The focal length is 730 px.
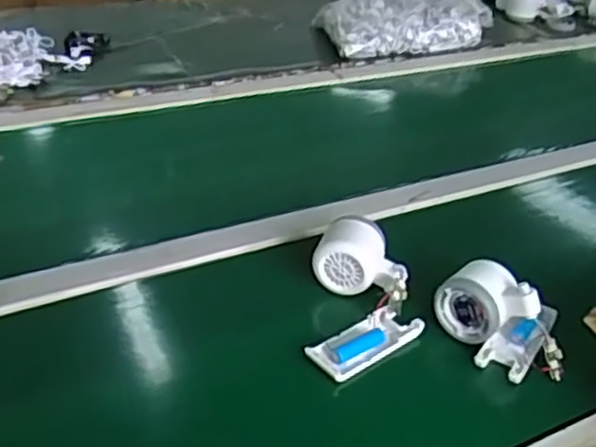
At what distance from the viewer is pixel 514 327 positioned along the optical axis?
0.63m

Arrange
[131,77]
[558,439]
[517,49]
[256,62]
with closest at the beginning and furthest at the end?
[558,439], [131,77], [256,62], [517,49]

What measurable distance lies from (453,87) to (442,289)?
0.68m

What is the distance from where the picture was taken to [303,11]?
52.74 inches

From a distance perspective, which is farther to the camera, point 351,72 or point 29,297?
point 351,72

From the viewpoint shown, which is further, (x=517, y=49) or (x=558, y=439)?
(x=517, y=49)

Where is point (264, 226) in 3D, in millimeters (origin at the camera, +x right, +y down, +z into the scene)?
(-33, 3, 724)

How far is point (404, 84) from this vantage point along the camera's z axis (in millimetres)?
1214

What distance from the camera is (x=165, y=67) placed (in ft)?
3.58

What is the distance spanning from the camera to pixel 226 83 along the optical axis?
1.06m

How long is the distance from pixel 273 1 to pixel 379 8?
0.837 ft

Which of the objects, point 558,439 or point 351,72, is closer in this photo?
point 558,439

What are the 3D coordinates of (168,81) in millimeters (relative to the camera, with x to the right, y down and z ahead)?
(-186, -204, 1051)

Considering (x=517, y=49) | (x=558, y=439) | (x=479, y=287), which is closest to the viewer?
(x=558, y=439)

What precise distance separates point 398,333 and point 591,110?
119.5 centimetres

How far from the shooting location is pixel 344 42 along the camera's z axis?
1.15 metres

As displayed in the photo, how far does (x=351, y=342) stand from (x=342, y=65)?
0.63 m

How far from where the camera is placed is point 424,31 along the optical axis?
3.887 feet

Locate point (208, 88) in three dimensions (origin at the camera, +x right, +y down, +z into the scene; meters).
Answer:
(-0.127, -0.192, 1.039)

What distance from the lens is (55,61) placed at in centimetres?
105.4

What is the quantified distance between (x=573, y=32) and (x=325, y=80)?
550mm

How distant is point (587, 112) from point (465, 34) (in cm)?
56.2

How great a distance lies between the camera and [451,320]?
0.63 metres
